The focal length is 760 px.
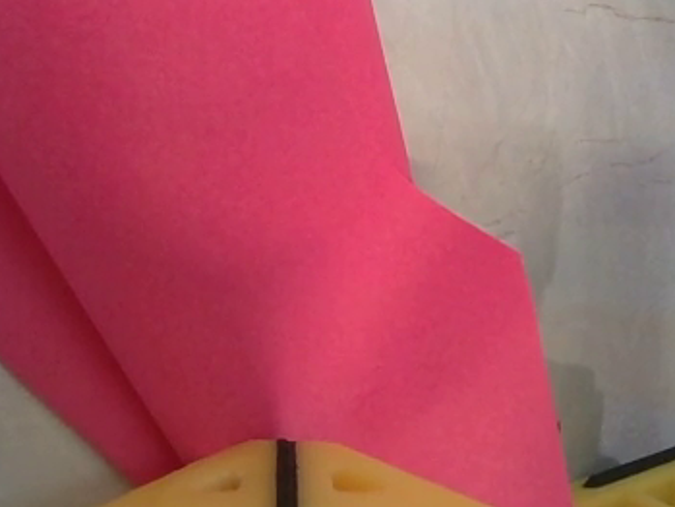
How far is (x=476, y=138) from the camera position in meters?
0.127

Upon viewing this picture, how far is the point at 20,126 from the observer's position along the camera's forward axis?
71mm

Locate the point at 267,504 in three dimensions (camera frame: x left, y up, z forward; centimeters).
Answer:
(0.7, -2.4, 7.5)

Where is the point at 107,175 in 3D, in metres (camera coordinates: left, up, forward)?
(0.024, 0.008, 0.076)

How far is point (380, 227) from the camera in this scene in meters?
0.104

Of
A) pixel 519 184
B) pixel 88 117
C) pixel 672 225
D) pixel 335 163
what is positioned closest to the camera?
pixel 88 117

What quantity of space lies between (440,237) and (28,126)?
0.203 ft

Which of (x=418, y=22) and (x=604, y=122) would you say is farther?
(x=604, y=122)

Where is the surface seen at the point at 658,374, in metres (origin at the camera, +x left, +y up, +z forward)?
(-0.072, -0.027, 0.179)

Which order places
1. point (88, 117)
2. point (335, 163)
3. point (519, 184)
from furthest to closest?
point (519, 184)
point (335, 163)
point (88, 117)

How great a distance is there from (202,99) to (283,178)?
0.014m

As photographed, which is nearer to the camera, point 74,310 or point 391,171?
point 74,310

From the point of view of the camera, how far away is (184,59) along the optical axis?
8.0cm

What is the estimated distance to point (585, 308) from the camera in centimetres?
15.4

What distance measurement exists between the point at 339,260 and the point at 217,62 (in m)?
0.030

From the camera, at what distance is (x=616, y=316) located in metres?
0.164

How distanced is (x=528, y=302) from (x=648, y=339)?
6.3 centimetres

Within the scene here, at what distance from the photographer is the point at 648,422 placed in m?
0.177

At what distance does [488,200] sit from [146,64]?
0.232 feet

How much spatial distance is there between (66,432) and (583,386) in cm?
10.8

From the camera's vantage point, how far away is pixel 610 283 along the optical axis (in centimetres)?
16.1

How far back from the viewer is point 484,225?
0.129m

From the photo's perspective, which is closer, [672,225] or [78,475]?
[78,475]
